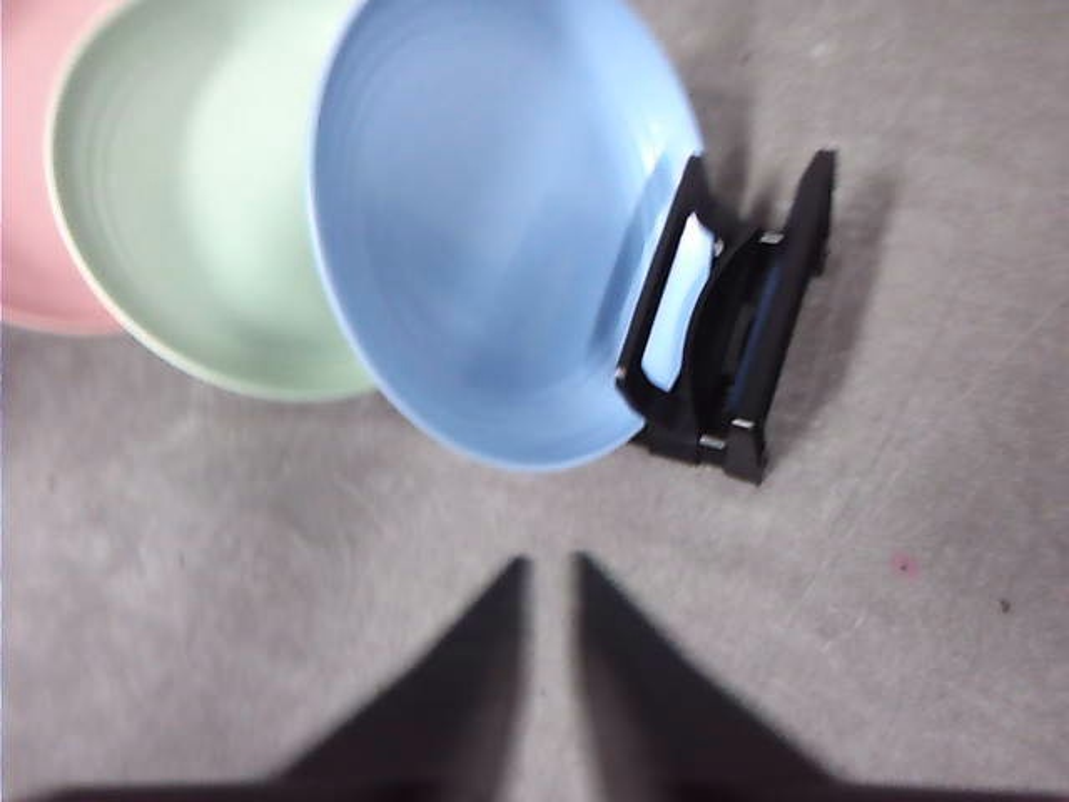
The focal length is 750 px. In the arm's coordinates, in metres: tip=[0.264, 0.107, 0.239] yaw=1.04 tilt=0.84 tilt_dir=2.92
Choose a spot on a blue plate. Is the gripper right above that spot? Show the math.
Blue plate: at (485, 234)
Where the gripper would land: (713, 676)
Error right in the picture ≈ -0.068 m
Error up in the picture ≈ 0.163 m
Picture right, in the arm's axes = (cos(yaw), sin(yaw)) = (cos(1.04), sin(1.04)) = (0.506, 0.862)
Picture up, in the arm's axes = (-sin(yaw), cos(yaw)) = (-0.862, 0.506)
Move = error right × picture right + error up × picture up = -0.068 × (0.506, 0.862) + 0.163 × (-0.862, 0.506) = (-0.175, 0.024) m
Goal = tip + move = (0.264, 0.107) + (-0.175, 0.024) = (0.089, 0.131) m
Length of the move = √((-0.175)² + 0.024²) = 0.177 m
Lined up (within 0.02 m)? 0.177 ≥ 0.02, so no
